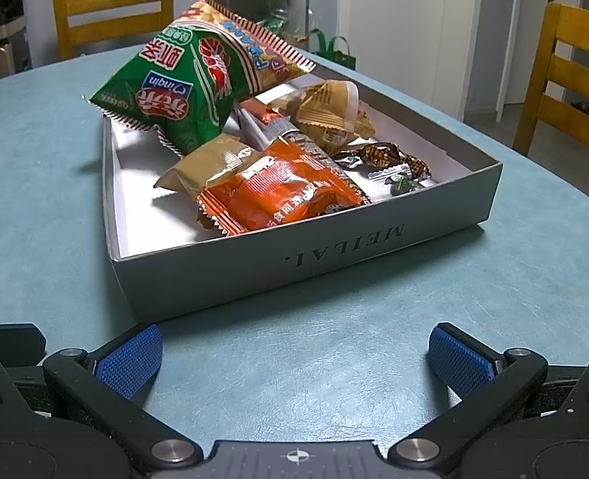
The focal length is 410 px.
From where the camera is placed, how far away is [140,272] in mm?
141

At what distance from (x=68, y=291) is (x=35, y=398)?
0.114 meters

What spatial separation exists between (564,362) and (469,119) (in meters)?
2.656

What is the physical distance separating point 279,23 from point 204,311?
5.005ft

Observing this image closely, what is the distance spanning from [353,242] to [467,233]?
0.076 meters

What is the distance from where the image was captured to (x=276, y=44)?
0.273 m

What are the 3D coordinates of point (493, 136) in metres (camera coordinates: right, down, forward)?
(1.236, -0.633, 2.305)

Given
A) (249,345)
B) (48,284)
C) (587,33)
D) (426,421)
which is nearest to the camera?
(426,421)

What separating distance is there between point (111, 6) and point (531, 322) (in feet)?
4.918

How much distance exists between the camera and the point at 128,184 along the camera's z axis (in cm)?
25.0

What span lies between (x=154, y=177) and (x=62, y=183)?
0.074 metres

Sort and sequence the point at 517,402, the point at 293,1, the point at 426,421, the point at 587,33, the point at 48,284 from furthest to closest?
the point at 293,1
the point at 587,33
the point at 48,284
the point at 426,421
the point at 517,402

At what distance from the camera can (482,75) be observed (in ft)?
7.431

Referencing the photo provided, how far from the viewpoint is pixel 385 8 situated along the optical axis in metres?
1.860

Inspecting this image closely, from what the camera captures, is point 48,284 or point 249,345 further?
point 48,284

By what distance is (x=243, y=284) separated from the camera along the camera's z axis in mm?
167

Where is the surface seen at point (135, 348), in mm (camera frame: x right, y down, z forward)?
(-47, 32, 113)

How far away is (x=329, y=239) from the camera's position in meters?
0.170

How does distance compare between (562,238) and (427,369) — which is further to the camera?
(562,238)

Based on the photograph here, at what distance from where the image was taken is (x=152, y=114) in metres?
0.251

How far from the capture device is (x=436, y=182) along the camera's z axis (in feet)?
0.787

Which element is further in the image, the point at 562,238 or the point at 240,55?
the point at 240,55

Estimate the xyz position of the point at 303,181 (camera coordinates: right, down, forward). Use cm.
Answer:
(0.4, -2.7, 19.4)
